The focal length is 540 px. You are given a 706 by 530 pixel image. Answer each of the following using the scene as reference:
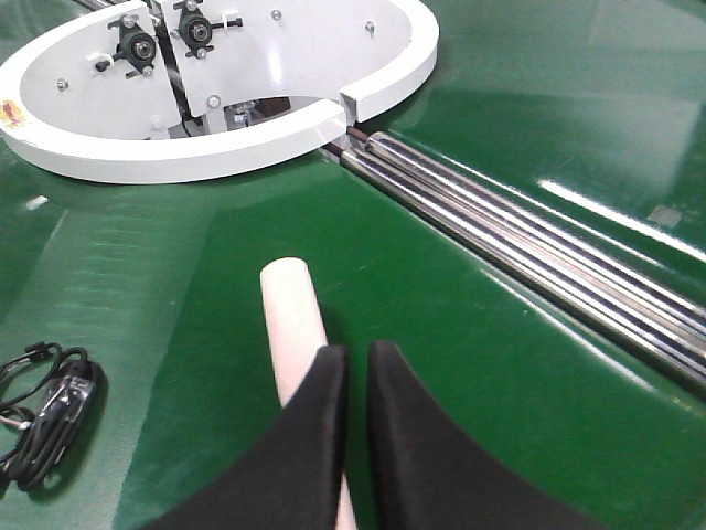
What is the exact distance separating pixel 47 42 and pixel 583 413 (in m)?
0.88

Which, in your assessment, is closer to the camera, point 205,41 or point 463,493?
point 463,493

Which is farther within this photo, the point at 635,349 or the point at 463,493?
the point at 635,349

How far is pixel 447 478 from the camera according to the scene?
0.225 feet

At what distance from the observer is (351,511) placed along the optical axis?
0.32m

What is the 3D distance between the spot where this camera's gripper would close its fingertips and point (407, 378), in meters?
0.13

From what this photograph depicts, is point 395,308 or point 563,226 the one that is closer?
point 395,308

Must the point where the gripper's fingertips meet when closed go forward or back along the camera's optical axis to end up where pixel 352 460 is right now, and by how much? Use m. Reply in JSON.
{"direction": "forward", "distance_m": 0.226}

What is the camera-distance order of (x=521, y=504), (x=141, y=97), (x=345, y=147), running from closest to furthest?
1. (x=521, y=504)
2. (x=345, y=147)
3. (x=141, y=97)

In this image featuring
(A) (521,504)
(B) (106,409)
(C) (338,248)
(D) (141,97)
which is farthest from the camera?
(D) (141,97)

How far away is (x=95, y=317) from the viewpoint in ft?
1.55

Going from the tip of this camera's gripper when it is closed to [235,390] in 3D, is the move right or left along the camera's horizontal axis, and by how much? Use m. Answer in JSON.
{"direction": "left", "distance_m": 0.088}

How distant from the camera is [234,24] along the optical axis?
1.04 meters

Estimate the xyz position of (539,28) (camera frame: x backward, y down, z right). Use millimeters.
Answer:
(-892, -354, 302)

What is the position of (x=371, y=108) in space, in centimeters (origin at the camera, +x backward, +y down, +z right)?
(-67.6, -17.1, 2.2)

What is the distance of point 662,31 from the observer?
0.85m

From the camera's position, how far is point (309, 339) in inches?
14.53

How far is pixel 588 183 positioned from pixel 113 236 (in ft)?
1.61

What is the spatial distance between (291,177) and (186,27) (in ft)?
1.82

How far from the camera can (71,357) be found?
436 mm

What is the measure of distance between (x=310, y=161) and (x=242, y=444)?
347 millimetres

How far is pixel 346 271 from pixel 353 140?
223 mm

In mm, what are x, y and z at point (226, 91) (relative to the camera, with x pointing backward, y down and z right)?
(-1116, -317, -257)

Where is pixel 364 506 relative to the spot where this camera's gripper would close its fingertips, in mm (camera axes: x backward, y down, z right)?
(-225, 132, 7)

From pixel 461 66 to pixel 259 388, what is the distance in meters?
0.59

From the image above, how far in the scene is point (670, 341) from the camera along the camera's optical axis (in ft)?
1.39

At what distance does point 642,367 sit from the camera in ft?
1.33
